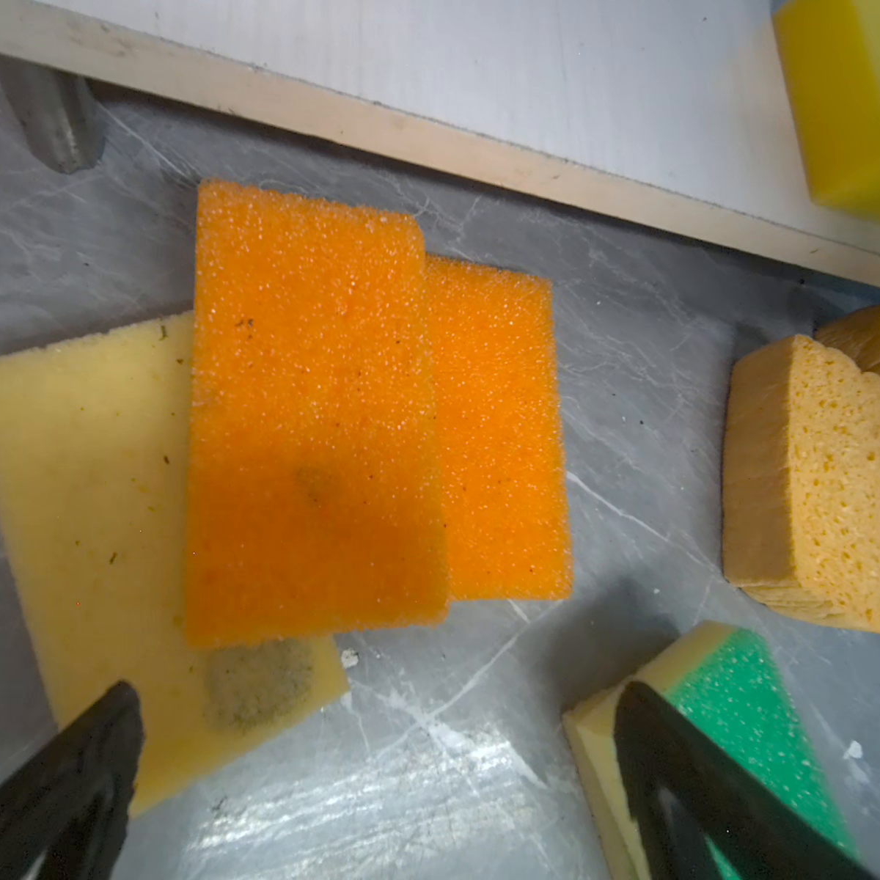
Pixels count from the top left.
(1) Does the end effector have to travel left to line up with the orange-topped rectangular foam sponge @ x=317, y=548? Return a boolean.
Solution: true
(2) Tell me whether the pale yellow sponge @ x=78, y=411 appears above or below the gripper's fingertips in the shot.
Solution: above
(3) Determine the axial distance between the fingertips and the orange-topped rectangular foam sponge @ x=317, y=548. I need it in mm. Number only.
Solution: 39
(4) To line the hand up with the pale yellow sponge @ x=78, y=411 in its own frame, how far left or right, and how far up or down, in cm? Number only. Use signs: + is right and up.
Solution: (-8.0, 3.3)
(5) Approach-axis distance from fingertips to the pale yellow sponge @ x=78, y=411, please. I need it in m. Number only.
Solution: 0.061
